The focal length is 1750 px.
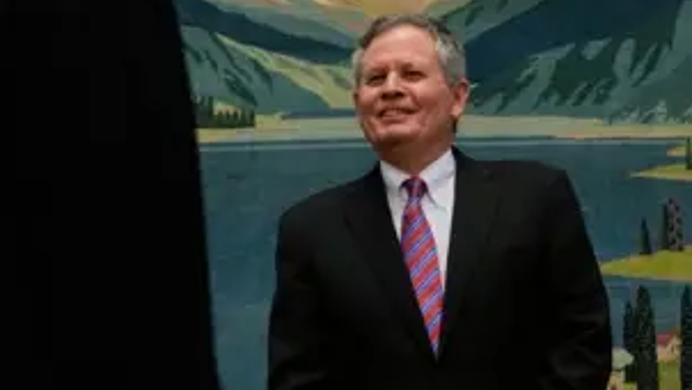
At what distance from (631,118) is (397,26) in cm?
88

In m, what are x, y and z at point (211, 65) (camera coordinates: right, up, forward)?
(-0.29, 0.28, 3.76)

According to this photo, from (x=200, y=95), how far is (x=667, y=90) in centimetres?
100

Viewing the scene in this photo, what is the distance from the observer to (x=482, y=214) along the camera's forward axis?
2.83 metres

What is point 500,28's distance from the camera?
3734 millimetres

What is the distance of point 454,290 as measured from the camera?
277 cm

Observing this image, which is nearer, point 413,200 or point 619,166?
point 413,200

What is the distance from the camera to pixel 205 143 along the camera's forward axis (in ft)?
12.3

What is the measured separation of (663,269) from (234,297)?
91 cm

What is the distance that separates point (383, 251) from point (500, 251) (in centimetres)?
19

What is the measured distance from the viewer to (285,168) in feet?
12.2

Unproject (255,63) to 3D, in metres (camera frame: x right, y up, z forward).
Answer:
(-0.19, 0.28, 3.75)

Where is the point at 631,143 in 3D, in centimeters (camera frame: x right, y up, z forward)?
(61, 11, 371)

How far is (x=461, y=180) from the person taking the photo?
2.89 meters

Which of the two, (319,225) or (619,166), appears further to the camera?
(619,166)

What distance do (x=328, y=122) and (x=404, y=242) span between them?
0.92 meters

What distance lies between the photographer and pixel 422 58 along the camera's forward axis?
116 inches

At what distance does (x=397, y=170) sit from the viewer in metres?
2.92

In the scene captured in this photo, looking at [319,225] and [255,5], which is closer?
[319,225]

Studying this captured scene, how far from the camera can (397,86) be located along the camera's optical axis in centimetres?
291

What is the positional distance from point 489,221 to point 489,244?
43mm
